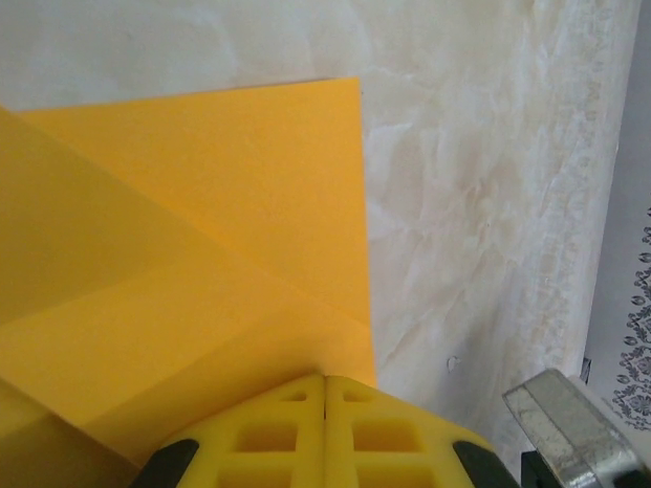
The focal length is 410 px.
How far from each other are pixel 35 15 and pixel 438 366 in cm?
15.3

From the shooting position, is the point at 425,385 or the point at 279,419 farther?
the point at 425,385

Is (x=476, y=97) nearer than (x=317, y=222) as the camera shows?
No

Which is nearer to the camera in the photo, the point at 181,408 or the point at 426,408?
the point at 181,408

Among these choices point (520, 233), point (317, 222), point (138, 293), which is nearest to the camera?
point (138, 293)

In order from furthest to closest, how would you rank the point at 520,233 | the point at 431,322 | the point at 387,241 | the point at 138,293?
the point at 520,233, the point at 431,322, the point at 387,241, the point at 138,293

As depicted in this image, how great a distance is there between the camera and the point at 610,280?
0.552 metres

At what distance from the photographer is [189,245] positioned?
6.6cm

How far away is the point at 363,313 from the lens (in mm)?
106

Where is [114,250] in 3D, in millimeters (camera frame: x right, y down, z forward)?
(-30, 1, 57)

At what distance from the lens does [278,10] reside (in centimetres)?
7.3

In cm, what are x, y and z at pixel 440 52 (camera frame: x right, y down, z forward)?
(3.4, -5.6, 12.1)

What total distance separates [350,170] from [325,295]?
0.029m

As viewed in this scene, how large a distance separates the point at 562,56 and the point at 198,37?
233 mm

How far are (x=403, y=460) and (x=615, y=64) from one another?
446 millimetres

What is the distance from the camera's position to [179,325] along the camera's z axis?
0.067 metres

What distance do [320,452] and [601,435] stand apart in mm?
109

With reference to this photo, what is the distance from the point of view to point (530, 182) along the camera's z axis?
0.707ft

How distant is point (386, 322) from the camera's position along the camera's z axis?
0.395ft

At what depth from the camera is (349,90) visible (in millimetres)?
90

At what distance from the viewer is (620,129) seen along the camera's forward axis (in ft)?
1.523

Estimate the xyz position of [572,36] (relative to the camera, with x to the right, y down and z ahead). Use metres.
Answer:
(0.143, -0.120, 0.238)
